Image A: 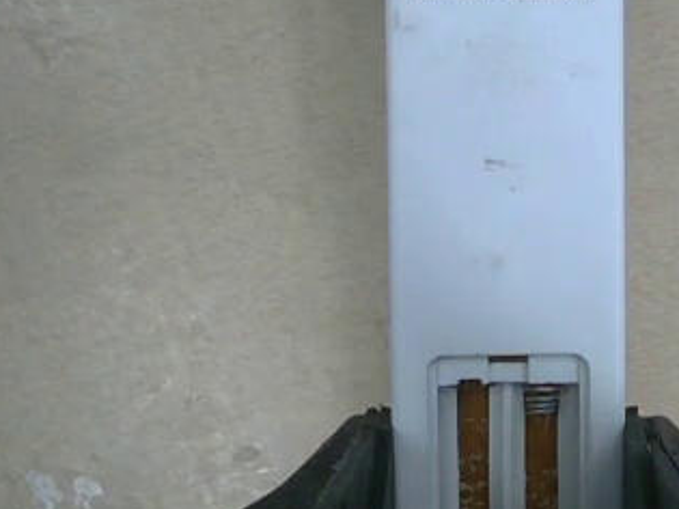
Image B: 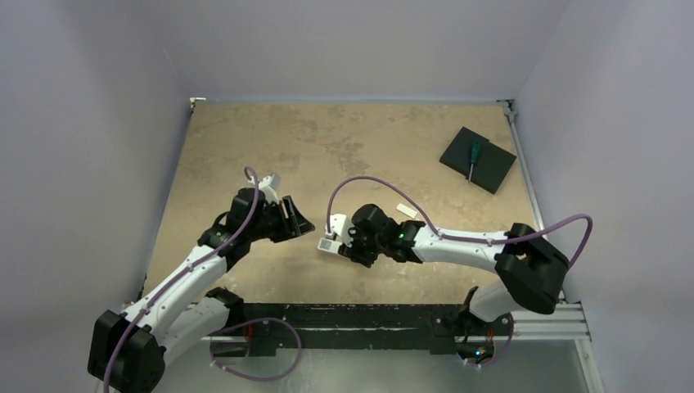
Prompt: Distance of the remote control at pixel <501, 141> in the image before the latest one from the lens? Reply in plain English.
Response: The depth of the remote control at pixel <501, 141> in the image before the latest one is 131 mm.

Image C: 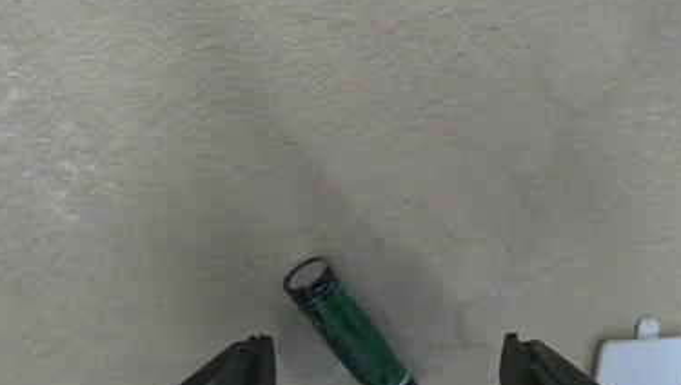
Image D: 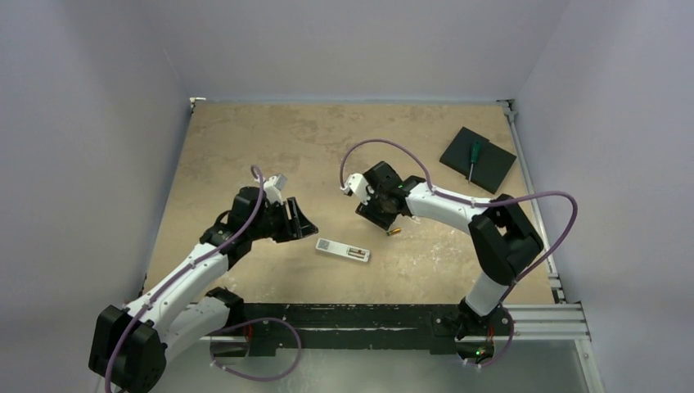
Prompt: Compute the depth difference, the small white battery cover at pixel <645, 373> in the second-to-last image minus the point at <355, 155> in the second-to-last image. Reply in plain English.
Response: Compared with the point at <355, 155> in the second-to-last image, the small white battery cover at pixel <645, 373> in the second-to-last image is farther from the lens by 28 mm.

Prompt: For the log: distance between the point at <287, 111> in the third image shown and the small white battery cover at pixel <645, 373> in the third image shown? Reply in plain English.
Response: Between the point at <287, 111> in the third image shown and the small white battery cover at pixel <645, 373> in the third image shown, the distance is 105 mm.

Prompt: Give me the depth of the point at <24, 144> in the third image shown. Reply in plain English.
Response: Along the camera's viewing axis, the point at <24, 144> in the third image shown is 144 mm out.

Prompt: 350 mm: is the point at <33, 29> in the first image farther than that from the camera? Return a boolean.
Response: False

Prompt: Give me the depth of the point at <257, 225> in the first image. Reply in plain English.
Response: The point at <257, 225> in the first image appears at a camera distance of 182 mm.

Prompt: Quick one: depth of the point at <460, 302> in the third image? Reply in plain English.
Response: The point at <460, 302> in the third image appears at a camera distance of 170 mm.

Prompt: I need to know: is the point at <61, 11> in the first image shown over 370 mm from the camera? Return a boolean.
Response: False

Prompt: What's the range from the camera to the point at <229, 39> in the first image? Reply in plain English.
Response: The image puts the point at <229, 39> in the first image at a depth of 178 mm.

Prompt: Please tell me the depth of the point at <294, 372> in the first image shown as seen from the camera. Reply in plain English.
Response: The z-distance from the camera to the point at <294, 372> in the first image shown is 185 mm.

